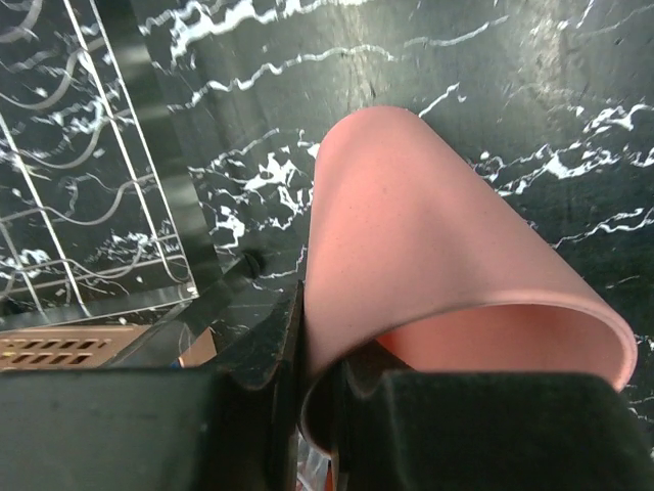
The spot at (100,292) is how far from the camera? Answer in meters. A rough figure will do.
Estimated at 0.34 meters.
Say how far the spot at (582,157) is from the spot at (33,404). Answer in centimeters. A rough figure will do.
I'd say 26 centimeters.
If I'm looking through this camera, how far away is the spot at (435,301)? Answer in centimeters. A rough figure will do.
8 centimeters from the camera.
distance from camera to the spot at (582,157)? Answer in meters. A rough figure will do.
Maybe 0.22 meters.
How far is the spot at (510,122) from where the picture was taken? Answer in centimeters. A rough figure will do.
Around 22 centimeters.
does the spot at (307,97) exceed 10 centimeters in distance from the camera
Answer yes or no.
Yes.
